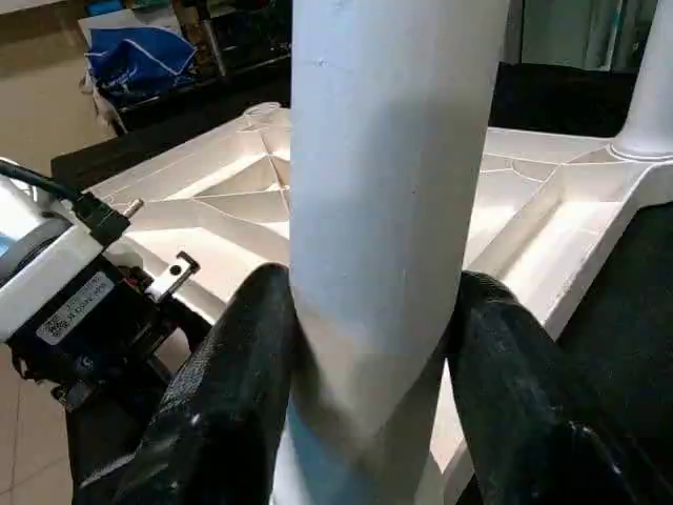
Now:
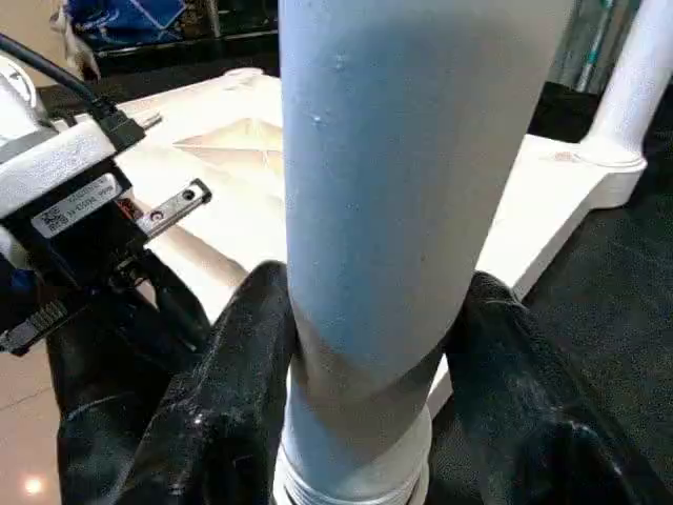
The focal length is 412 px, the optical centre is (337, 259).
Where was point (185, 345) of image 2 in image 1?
hidden
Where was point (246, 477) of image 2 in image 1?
on the gripper
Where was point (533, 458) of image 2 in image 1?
on the gripper
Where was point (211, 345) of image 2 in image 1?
on the gripper
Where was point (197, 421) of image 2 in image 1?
on the gripper
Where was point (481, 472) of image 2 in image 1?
on the gripper
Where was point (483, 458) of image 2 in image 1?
on the gripper
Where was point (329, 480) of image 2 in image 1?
out of view
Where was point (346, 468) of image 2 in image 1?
out of view
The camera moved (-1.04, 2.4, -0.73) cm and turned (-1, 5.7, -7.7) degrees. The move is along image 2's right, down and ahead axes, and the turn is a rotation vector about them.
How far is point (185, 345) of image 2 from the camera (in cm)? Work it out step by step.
In image 1: hidden, so can't triangulate
Depth by eye ~ 22.0 cm
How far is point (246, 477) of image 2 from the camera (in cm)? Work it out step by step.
In image 1: it moves with the camera, so can't triangulate
Depth by eye ~ 6.5 cm
